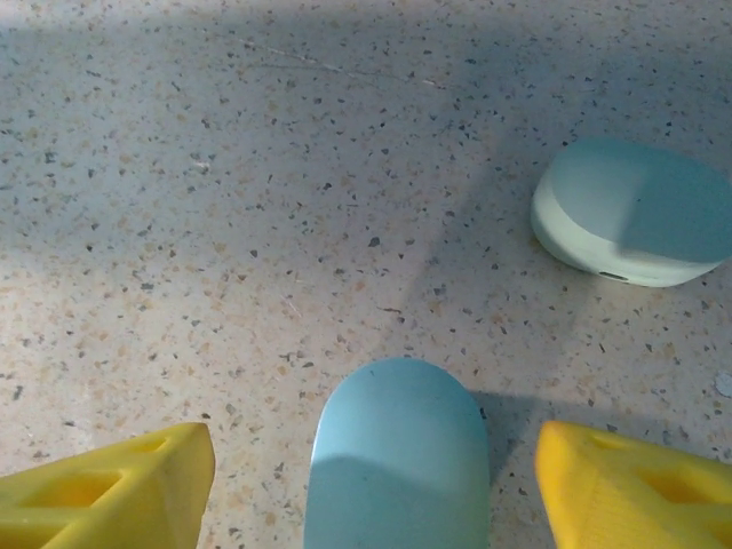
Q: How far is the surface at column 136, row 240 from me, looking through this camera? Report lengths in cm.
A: 14.9 cm
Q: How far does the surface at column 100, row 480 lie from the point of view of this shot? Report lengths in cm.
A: 7.1 cm
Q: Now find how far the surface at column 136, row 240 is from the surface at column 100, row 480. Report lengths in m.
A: 0.097 m
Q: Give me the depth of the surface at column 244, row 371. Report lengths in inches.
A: 5.2 in
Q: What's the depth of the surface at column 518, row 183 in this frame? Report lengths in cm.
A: 16.3 cm
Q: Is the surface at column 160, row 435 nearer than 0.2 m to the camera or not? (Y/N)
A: Y
